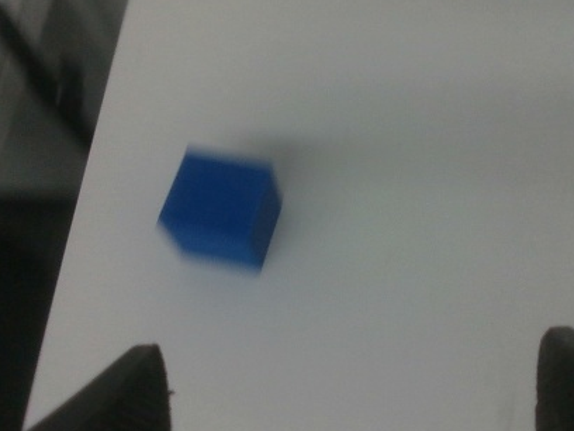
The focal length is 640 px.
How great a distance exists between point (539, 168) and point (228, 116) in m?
0.205

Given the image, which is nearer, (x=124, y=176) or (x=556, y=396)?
(x=556, y=396)

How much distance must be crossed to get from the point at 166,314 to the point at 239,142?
12.2 centimetres

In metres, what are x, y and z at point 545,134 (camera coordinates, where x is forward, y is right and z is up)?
(0.393, 0.163, 0.051)

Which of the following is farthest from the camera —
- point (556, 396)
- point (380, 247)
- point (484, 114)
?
point (484, 114)

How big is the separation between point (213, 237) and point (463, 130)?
178 millimetres

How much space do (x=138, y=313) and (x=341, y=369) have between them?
0.123m

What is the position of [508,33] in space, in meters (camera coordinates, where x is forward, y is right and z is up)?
(0.433, 0.154, 0.127)

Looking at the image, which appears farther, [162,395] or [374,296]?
[374,296]

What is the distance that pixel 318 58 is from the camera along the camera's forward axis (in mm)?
447

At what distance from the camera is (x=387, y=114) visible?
1.368 feet

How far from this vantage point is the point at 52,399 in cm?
36.4

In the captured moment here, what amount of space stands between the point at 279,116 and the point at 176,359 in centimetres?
17.1

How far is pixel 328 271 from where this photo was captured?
0.374m

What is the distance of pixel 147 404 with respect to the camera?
0.106 meters

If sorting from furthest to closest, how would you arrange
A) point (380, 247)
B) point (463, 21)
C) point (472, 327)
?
point (463, 21), point (380, 247), point (472, 327)

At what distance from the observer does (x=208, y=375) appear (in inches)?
14.05

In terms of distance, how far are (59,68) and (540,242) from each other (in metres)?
0.408

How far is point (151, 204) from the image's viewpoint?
411 millimetres

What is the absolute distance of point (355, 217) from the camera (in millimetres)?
387

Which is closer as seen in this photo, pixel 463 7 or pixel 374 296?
pixel 374 296

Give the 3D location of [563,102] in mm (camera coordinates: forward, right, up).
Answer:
(401, 179, 74)

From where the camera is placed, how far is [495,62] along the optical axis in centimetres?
42.3
